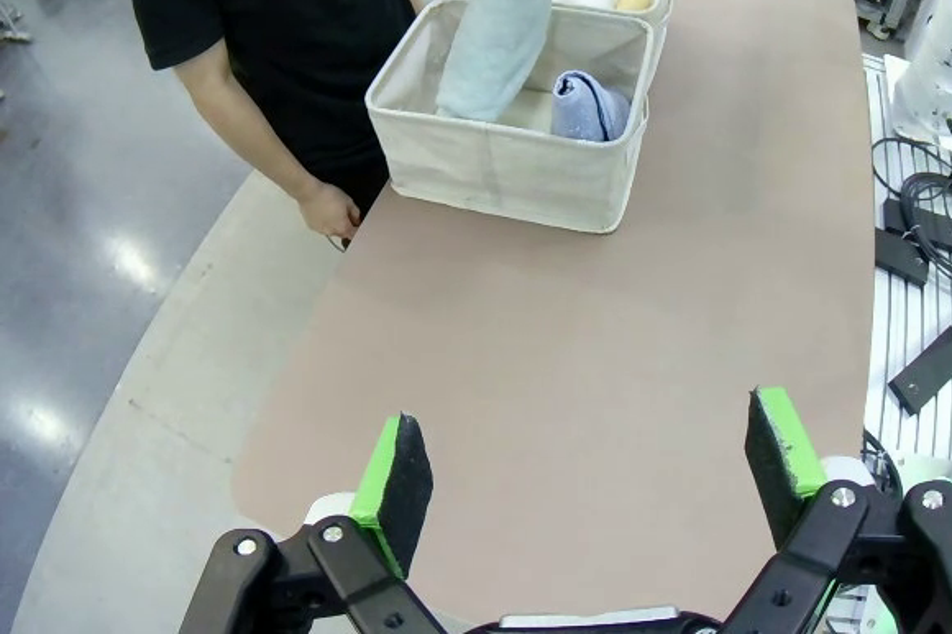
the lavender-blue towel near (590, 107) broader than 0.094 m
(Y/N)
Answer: N
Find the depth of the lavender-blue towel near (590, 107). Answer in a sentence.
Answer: It's 0.547 m away.
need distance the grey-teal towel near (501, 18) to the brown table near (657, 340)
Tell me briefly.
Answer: Somewhere around 0.356 m.
